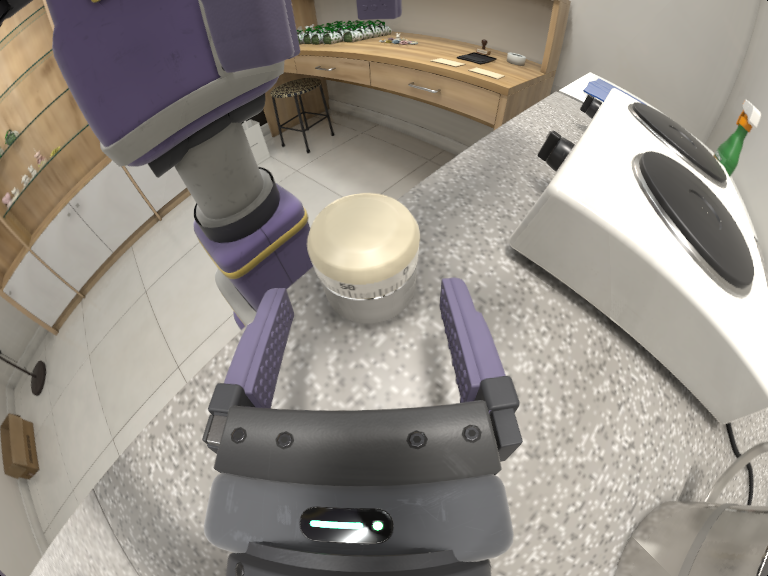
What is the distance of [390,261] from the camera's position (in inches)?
5.41

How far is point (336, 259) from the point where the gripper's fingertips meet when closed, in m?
0.02

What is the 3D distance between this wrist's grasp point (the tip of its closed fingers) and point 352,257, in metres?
0.02

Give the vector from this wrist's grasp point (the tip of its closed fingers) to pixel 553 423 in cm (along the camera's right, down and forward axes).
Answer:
(11.3, 7.9, 1.2)

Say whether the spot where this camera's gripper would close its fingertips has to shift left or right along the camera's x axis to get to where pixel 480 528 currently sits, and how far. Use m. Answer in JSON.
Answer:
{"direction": "right", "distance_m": 0.028}

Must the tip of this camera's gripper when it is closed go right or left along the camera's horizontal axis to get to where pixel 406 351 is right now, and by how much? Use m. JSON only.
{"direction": "right", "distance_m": 0.023}

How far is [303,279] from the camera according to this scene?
0.670ft

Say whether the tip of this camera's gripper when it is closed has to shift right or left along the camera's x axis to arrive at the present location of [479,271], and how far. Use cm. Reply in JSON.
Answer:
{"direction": "right", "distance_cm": 7.8}

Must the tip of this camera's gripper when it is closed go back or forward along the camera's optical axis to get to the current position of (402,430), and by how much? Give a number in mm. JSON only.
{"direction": "back", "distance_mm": 68}

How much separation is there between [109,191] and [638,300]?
7.262ft

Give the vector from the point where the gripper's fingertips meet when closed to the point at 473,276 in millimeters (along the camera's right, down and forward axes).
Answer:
(73, -12, 69)

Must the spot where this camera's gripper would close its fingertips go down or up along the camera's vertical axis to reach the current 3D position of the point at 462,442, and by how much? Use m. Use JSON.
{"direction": "down", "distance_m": 0.031}

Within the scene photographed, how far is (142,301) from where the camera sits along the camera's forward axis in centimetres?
123.9

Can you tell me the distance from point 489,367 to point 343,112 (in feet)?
8.48

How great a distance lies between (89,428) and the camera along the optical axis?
835 millimetres

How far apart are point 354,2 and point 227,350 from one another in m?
2.18

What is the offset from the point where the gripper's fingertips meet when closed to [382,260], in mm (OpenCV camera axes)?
(8, -17, 7)

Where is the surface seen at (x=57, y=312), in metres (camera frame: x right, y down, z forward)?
(-2.327, 0.175, 1.091)

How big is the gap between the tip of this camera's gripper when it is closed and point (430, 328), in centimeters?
6.7

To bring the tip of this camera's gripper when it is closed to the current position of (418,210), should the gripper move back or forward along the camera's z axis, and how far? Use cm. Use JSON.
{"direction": "forward", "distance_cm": 10.6}
